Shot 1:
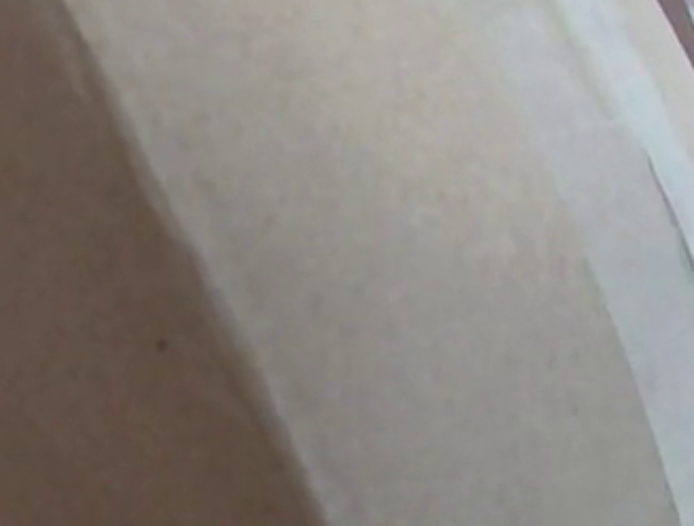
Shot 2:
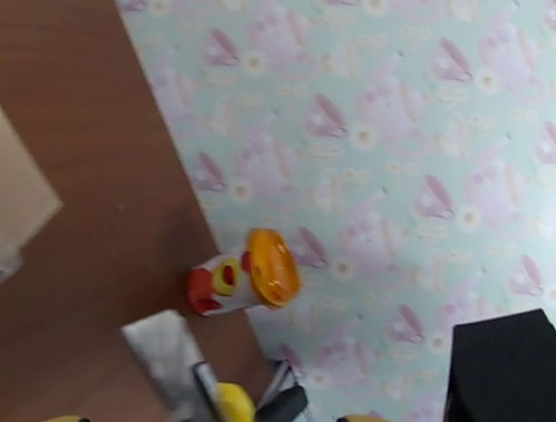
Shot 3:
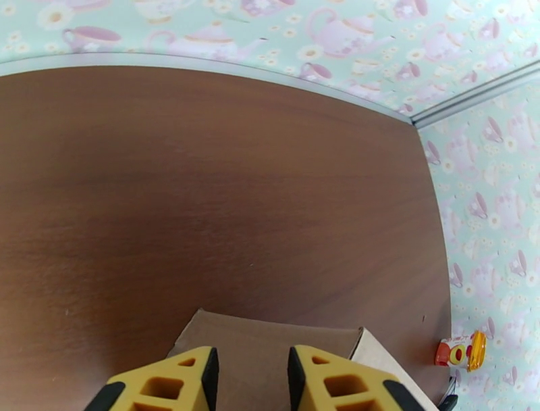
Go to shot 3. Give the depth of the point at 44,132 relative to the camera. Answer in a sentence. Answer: In camera coordinates, the point at 44,132 has a depth of 0.181 m.
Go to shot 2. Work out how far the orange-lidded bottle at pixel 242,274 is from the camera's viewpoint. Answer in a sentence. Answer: The camera sees the orange-lidded bottle at pixel 242,274 at a depth of 0.504 m.
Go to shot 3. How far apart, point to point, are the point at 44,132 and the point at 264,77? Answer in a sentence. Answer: From the point at 44,132 to the point at 264,77 it is 0.280 m.
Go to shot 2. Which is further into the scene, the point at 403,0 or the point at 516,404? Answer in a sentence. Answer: From the camera's viewpoint, the farther of the point at 403,0 and the point at 516,404 is the point at 403,0.
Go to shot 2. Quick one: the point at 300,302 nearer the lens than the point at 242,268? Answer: no
